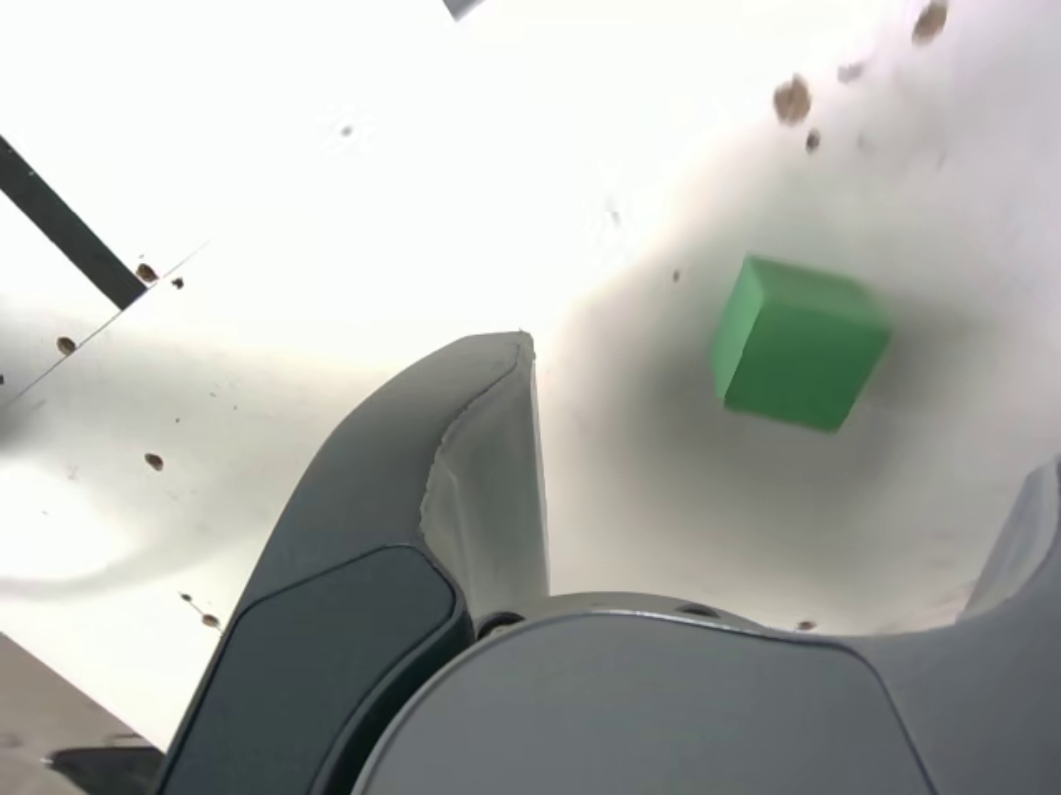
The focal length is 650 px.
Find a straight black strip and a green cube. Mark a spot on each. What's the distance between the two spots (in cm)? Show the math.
Straight black strip: at (68, 226), depth ≈ 26.0 cm
Green cube: at (798, 343), depth ≈ 19.7 cm
Offset in the image plane ≈ 27.4 cm
Depth offset = 26.0 − 19.7 = 6.3 cm
Straight-line distance = √(offset in the image plane² + depth offset²) = √(27.4² + 6.3²) = 28.1 cm
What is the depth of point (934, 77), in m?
0.189
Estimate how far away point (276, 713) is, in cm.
6.1
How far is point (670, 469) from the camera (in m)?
0.276
